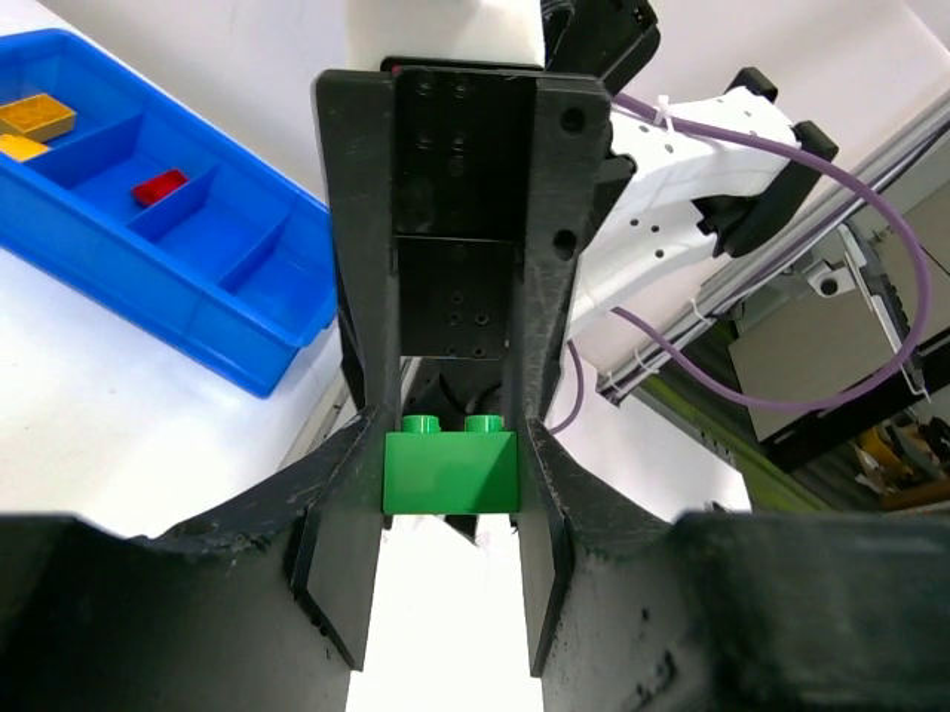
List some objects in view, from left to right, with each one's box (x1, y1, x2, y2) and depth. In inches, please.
- blue plastic tray: [0, 31, 335, 395], 22.0 in
- yellow toy brick: [0, 93, 76, 142], 20.7 in
- yellow toy brick: [0, 134, 49, 162], 18.5 in
- red toy brick: [132, 169, 189, 208], 21.7 in

